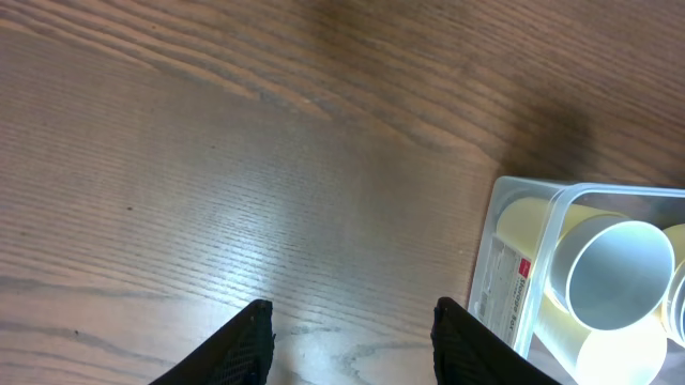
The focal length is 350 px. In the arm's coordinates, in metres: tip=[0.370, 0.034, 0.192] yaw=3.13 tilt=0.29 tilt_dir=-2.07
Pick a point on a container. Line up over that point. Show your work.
Container: pixel (507, 251)
Spot straight below the gripper: (310, 185)
Gap right in the picture: about 0.152 m
Gap up in the picture: about -0.044 m
Picture right, in the arm's axes = (cos(yaw), sin(yaw)) = (cos(3.13), sin(3.13)) = (-1.000, 0.012)
Picture up, in the arm's axes = (-sin(yaw), cos(yaw)) = (-0.012, -1.000)
Move = gap right * picture right + gap up * picture up = 0.152 * (-1.000, 0.012) + (-0.044) * (-0.012, -1.000) = (-0.151, 0.046) m
Goal = tip + move = (0.370, 0.034) + (-0.151, 0.046) = (0.219, 0.080) m
Length of the move = sqrt((-0.151)^2 + 0.046^2) = 0.158 m
Lined up before the move (within 0.02 m)? 0.158 >= 0.02, so no
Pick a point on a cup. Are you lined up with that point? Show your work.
Cup: pixel (612, 262)
Spot straight below the gripper: (310, 185)
Gap right in the picture: about 0.206 m
Gap up in the picture: about -0.041 m
Picture right, in the arm's axes = (cos(yaw), sin(yaw)) = (cos(3.13), sin(3.13)) = (-1.000, 0.012)
Picture up, in the arm's axes = (-sin(yaw), cos(yaw)) = (-0.012, -1.000)
Move = gap right * picture right + gap up * picture up = 0.206 * (-1.000, 0.012) + (-0.041) * (-0.012, -1.000) = (-0.206, 0.043) m
Goal = tip + move = (0.370, 0.034) + (-0.206, 0.043) = (0.164, 0.077) m
Length of the move = sqrt((-0.206)^2 + 0.043^2) = 0.210 m
Lined up (within 0.02 m)? 0.210 >= 0.02, so no
